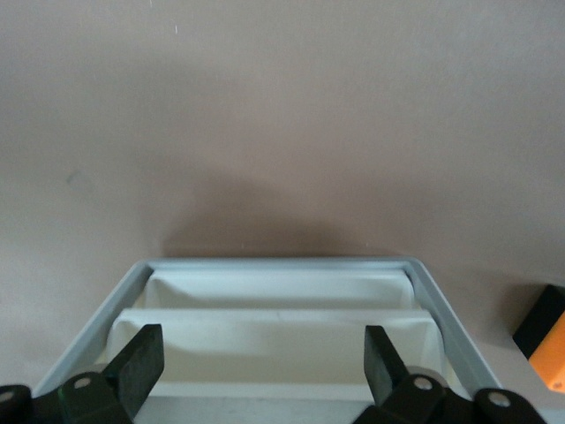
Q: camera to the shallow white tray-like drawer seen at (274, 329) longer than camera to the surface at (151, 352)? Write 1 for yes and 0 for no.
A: 1
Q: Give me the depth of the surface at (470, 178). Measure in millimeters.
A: about 303 millimeters
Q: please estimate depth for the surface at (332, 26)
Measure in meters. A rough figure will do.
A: about 0.26 meters
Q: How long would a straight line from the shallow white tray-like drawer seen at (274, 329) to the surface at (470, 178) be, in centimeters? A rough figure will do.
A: about 22 centimeters
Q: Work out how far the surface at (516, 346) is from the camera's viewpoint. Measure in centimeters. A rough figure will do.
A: about 37 centimeters
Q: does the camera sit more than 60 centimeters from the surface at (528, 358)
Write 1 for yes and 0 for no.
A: 0
